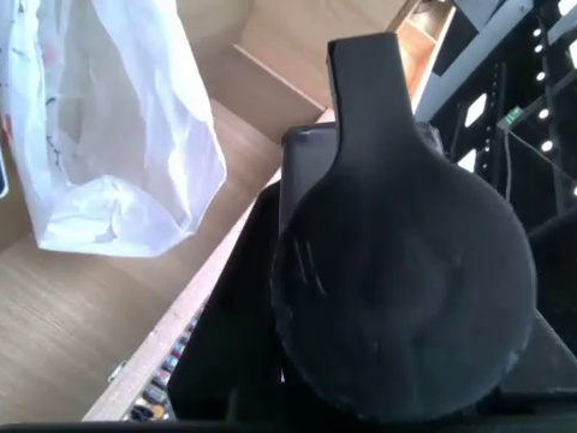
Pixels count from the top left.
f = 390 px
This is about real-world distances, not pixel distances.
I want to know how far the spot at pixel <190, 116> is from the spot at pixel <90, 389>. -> 368 mm
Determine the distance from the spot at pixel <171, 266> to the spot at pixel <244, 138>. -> 340 mm
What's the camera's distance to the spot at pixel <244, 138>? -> 858 mm
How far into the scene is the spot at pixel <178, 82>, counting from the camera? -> 360 mm
